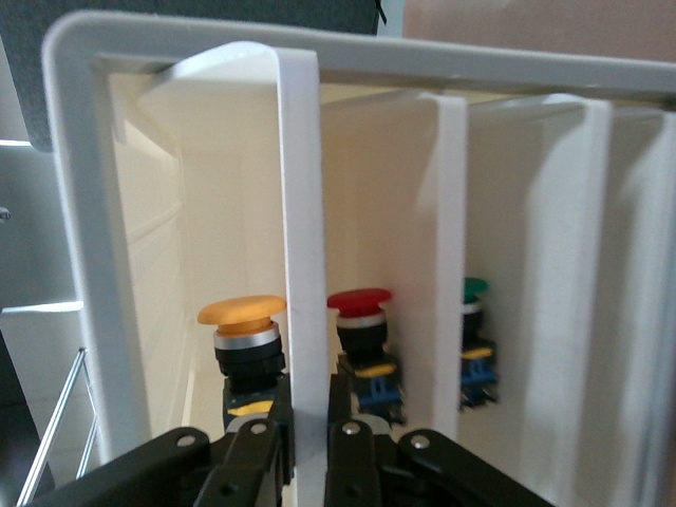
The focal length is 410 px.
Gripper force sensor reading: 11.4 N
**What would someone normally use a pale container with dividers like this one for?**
Storing and separating small items

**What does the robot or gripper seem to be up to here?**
It seems to be sorting or picking up push buttons in a divided bin.

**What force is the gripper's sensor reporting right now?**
11.4 N

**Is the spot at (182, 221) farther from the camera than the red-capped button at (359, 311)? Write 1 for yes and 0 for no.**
1

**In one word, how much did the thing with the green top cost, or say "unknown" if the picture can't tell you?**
Unknown

